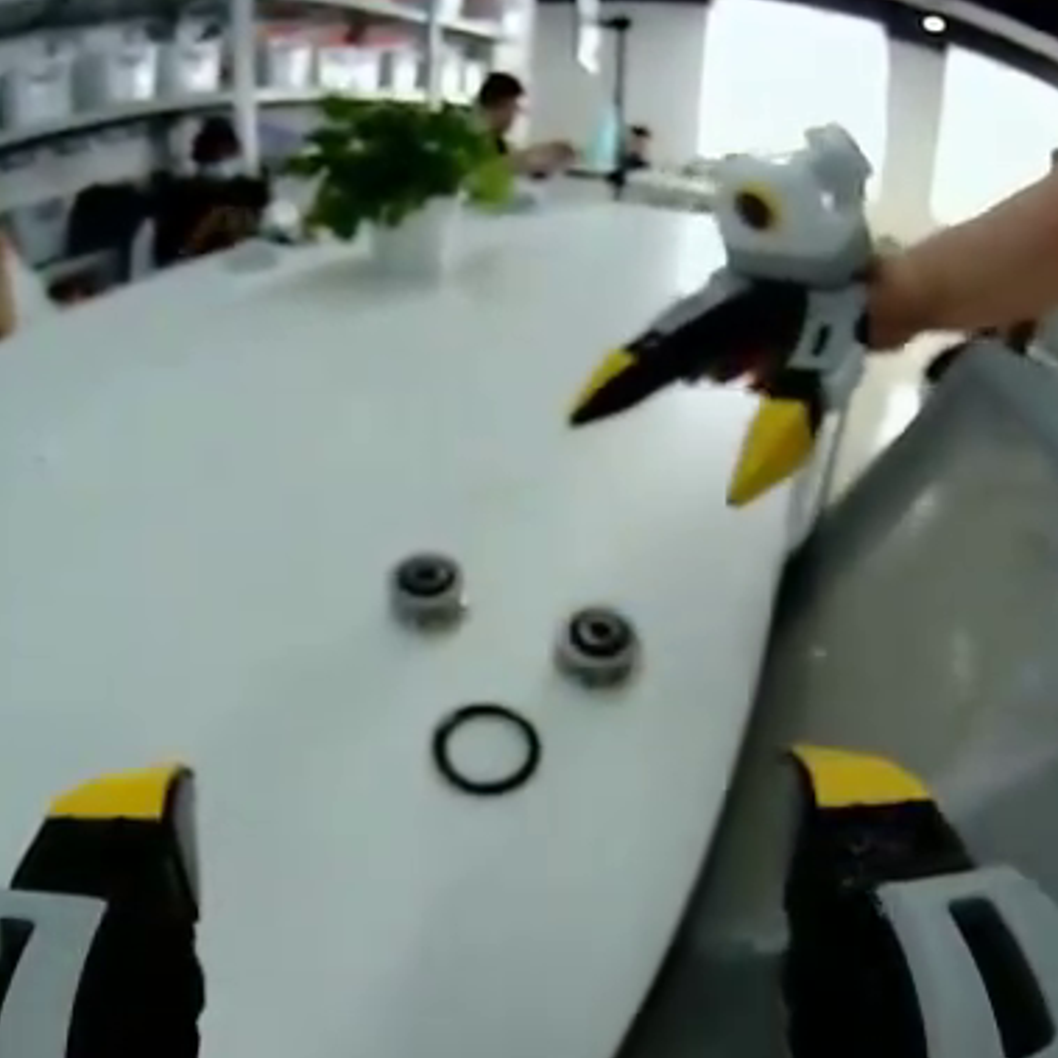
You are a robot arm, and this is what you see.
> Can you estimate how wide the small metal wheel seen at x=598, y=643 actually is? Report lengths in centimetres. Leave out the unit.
3.9
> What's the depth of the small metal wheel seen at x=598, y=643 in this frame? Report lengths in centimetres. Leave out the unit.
26.8
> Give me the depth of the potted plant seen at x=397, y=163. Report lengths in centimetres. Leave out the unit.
75.5
